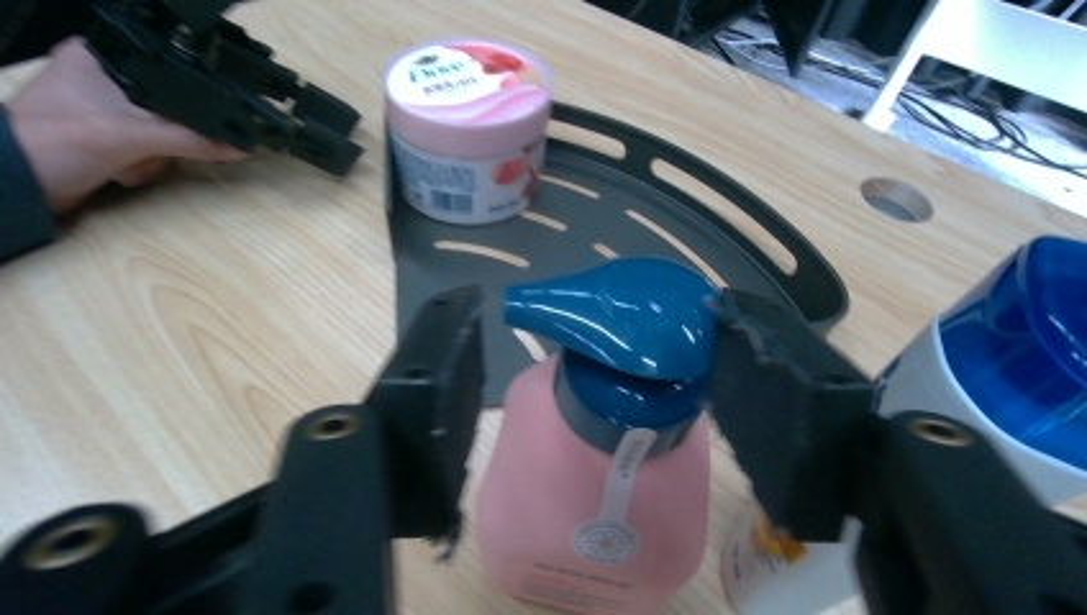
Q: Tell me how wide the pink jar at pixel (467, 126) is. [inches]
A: Just about 3.4 inches.
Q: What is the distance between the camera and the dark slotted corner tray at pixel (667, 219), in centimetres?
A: Somewhere near 35.8 centimetres.
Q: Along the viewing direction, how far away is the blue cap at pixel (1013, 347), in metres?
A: Somewhere near 0.101 metres.
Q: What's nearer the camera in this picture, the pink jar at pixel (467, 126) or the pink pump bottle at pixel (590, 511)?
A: The pink pump bottle is nearer the lens.
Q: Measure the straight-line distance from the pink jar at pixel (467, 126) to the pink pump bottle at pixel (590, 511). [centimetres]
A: Looks like 21.0 centimetres.
